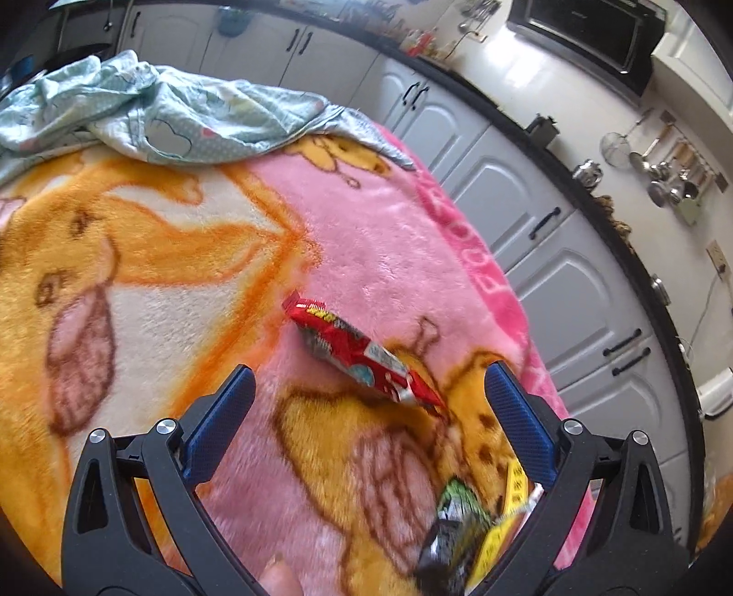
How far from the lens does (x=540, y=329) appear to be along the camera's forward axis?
699 millimetres

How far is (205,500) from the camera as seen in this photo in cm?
8.2

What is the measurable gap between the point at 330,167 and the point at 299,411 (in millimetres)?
249

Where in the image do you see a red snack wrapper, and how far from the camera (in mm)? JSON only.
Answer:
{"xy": [362, 355], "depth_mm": 151}

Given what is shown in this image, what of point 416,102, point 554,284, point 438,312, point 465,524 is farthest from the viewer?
point 416,102

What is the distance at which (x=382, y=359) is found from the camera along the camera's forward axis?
0.499ft

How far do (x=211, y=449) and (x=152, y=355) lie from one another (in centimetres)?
7.0

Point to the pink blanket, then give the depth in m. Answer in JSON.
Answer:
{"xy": [390, 248], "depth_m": 0.247}

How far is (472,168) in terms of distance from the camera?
0.83 metres

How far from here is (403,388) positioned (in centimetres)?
14.8

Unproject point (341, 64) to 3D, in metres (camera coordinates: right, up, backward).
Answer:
(-0.126, 1.147, -1.080)

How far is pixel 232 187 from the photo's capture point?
0.20 meters

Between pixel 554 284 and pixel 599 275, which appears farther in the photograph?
pixel 554 284

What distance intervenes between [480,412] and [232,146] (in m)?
0.30

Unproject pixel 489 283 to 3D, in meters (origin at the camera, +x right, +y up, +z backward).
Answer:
(0.139, 0.009, -0.298)

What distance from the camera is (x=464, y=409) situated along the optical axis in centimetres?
18.4

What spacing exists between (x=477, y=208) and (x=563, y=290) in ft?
1.25

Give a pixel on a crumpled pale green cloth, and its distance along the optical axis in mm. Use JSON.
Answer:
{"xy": [174, 115], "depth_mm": 167}

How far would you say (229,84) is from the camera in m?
0.25

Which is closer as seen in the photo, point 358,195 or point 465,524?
point 465,524
